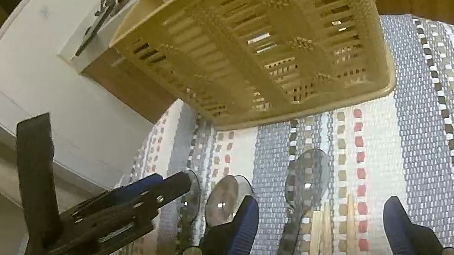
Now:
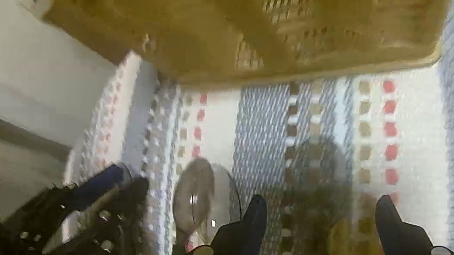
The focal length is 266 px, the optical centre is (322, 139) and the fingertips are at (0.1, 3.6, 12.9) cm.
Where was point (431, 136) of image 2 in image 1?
[389, 142]
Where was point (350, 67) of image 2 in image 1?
[330, 103]
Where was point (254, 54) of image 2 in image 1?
[263, 100]
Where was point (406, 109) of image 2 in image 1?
[370, 126]
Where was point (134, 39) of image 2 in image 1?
[184, 90]
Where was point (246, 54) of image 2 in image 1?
[259, 100]
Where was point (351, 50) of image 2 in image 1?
[327, 90]
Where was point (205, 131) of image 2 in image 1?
[233, 157]
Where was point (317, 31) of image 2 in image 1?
[302, 81]
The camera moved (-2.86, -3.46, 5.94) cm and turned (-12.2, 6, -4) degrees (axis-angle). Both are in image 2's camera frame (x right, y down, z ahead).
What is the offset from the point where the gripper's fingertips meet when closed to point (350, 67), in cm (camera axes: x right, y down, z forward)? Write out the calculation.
Match in image 1: (330, 103)
Lens distortion: small
With the camera's turn undone = (330, 103) rotated by (12.2, -6, 4) degrees = (306, 42)
Disparity in x = 306 - 350 = -44 px
Pixels from centre = 306 - 322 = -16 px
Depth = (focal length × move right - pixels from centre × move ahead) / disparity = (266 × (-2.86) - (-16) × 5.94) / (-44) = (-760.76 - (-95.04)) / (-44) = -665.72 / (-44) = 15.1 cm
Right of the camera ≈ 1.7 cm
Down from the camera ≈ -4.2 cm
Offset = (right, down, depth) - fingertips = (1.7, -4.2, 15.1) - (0.1, 3.6, 12.9) = (1.6, -7.8, 2.2) cm
If I closed now, would that point be between the fingertips? no
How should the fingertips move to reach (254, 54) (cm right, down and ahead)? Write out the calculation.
Match in image 1: (263, 100)
Lens distortion: too large to triangulate
Depth by eye ≈ 13.3 cm
Right of the camera ≈ -3.6 cm
Down from the camera ≈ -4.5 cm
Offset = (right, down, depth) - fingertips = (-3.6, -4.5, 13.3) - (0.1, 3.6, 12.9) = (-3.7, -8.1, 0.4) cm
If I closed now, would that point be between the fingertips? no
